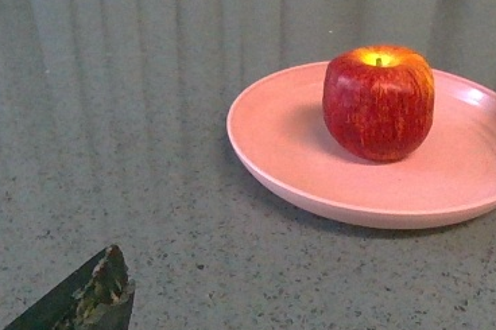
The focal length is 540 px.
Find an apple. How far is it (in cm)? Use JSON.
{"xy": [378, 88], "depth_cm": 30.7}
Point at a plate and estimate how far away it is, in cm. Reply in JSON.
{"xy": [479, 155], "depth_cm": 34.8}
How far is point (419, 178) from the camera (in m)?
0.329
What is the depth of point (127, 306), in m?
0.097
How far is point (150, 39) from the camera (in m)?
0.558
